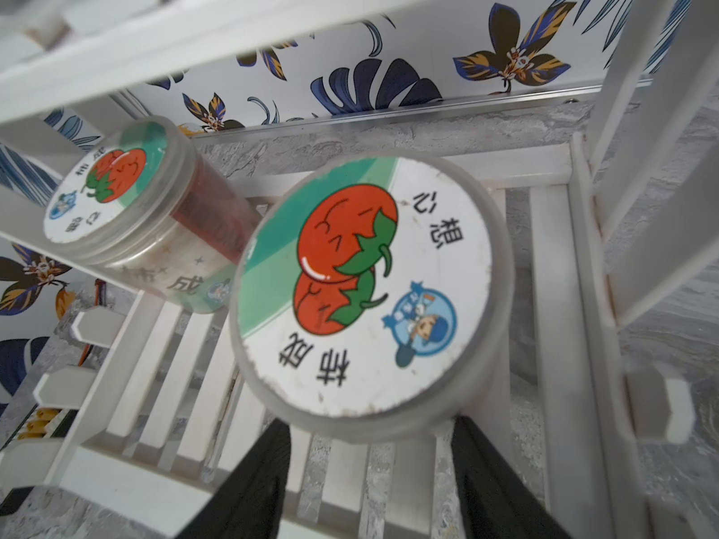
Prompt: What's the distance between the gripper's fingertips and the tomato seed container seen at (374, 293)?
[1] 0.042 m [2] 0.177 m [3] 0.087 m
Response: [1] 0.042 m

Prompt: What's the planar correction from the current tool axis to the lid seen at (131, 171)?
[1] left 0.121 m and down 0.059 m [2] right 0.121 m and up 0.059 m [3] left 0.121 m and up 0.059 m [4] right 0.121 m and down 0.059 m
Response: [3] left 0.121 m and up 0.059 m

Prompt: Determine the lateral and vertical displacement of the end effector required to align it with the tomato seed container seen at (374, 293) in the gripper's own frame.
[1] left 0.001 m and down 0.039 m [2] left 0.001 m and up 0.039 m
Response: [2] left 0.001 m and up 0.039 m

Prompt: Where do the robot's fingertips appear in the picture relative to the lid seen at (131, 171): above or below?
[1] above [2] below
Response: [2] below

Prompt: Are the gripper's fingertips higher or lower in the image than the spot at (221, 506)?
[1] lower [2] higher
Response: [2] higher

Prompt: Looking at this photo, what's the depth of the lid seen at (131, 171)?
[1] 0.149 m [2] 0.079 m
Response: [1] 0.149 m

